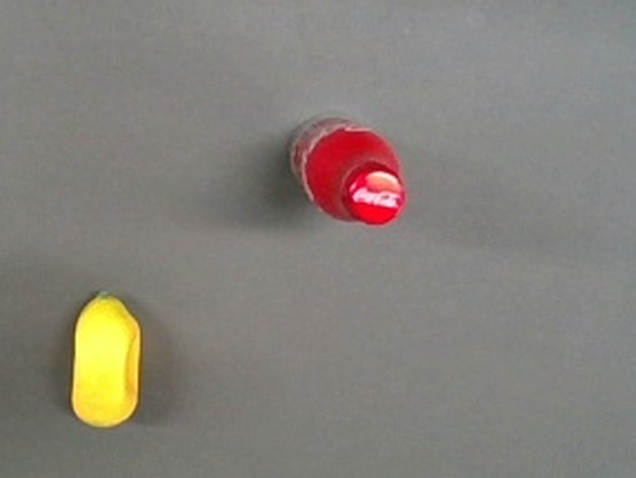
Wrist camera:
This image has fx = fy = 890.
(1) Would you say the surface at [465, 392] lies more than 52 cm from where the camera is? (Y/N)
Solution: Y
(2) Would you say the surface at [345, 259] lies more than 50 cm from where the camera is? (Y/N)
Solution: Y
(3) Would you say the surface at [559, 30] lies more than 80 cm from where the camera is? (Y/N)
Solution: N
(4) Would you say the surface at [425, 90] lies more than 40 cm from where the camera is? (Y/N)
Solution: Y
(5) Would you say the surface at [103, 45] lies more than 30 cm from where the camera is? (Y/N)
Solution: Y
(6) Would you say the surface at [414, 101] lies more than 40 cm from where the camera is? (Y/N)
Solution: Y
